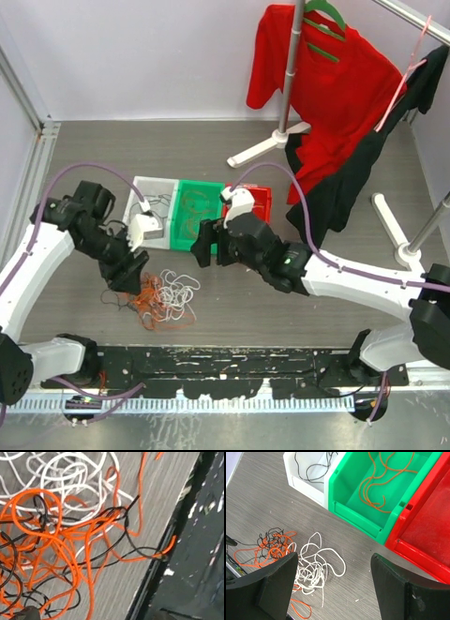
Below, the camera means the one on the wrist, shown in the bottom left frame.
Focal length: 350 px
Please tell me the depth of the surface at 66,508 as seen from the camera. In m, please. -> 0.269 meters
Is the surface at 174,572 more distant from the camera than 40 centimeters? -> No
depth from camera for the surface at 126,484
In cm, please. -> 28.3 centimeters
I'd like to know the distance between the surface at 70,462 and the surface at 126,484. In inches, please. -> 1.9 inches
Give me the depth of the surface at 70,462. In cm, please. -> 26.3 centimeters
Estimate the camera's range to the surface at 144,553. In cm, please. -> 30.2 centimeters
